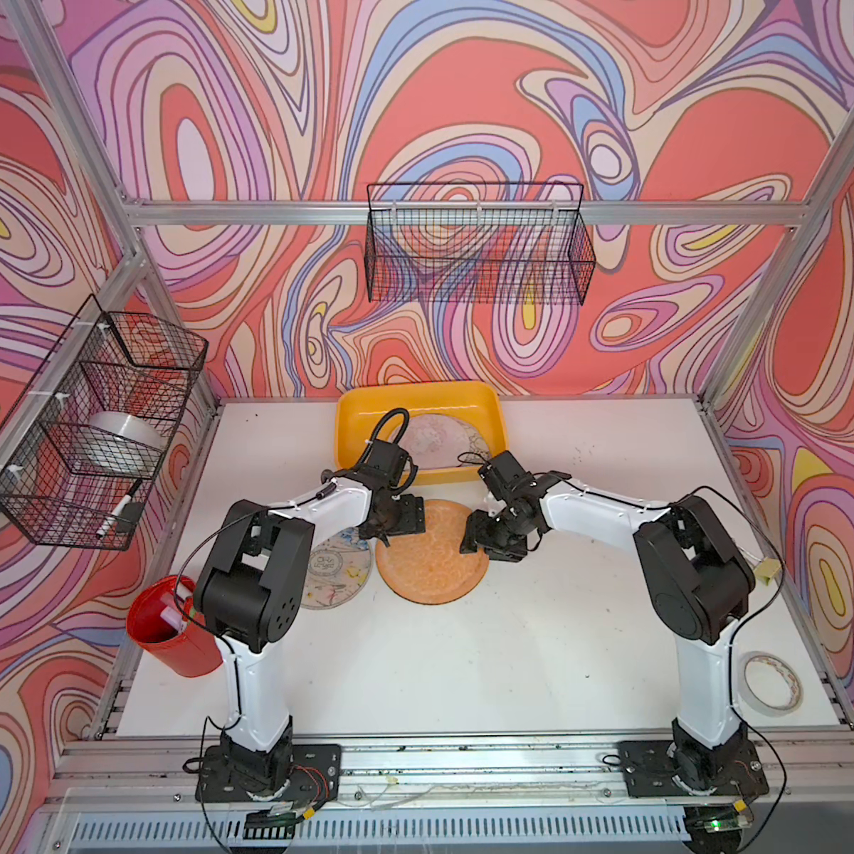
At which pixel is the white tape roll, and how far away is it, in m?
(771, 685), 0.823 m
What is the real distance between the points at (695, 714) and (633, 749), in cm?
17.8
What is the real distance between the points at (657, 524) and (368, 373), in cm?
80.0
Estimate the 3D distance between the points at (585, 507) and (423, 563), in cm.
39.7
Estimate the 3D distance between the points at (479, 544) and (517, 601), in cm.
14.6
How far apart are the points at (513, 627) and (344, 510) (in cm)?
40.7
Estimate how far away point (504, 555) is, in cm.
88.0
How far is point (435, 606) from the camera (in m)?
0.917
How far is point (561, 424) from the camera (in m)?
1.191
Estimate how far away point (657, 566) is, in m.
0.529
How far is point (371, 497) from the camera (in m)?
0.721
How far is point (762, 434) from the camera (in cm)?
107.8
